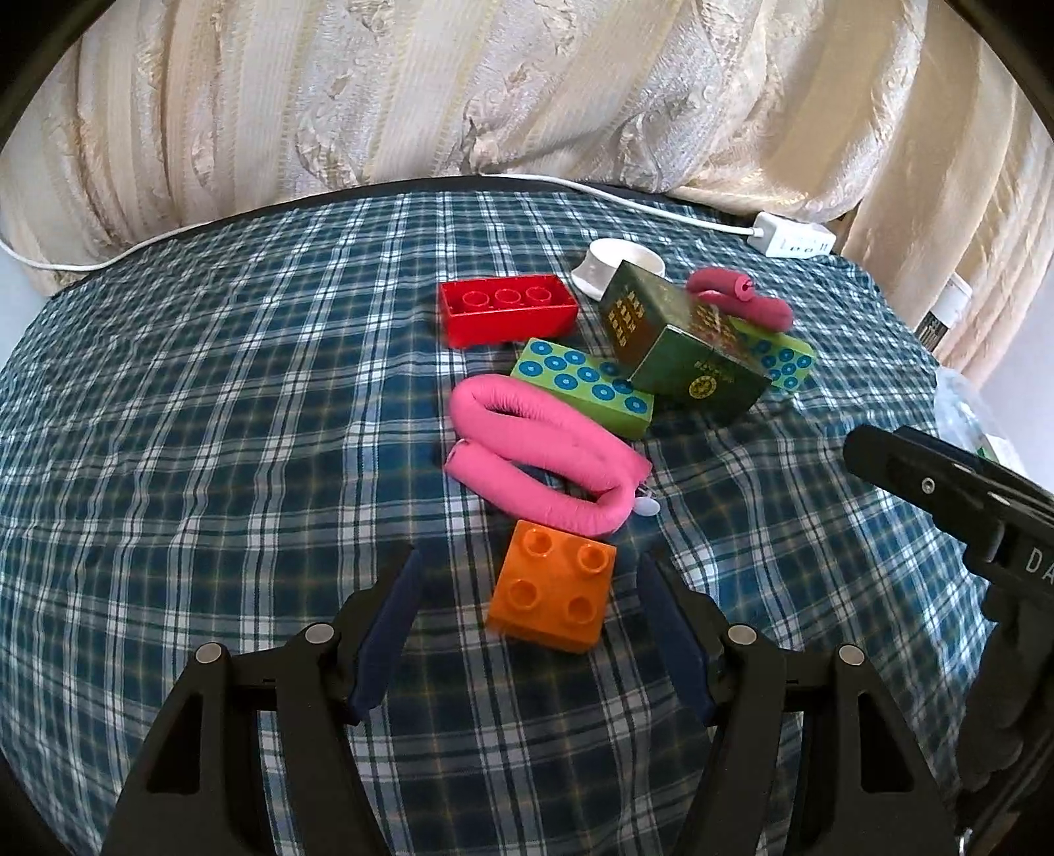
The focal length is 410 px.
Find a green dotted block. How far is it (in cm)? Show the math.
Location: (586, 385)
Endpoints: (522, 349), (651, 421)
Apparent size = √((651 − 522)² + (421 − 349)²) = 148 px
Real size ≈ 6.3 cm
Distance from the camera = focal length × real size ÷ apparent size = 410 × 6.3 ÷ 148 = 17.5 cm
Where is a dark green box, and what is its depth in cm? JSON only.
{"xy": [685, 355], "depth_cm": 14.7}
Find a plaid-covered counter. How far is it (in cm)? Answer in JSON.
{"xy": [197, 461], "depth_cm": 13.6}
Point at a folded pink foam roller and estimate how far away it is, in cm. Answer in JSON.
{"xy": [540, 461], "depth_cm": 14.0}
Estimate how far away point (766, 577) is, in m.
0.14
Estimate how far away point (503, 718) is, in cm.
10.0
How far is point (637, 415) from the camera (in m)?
0.16
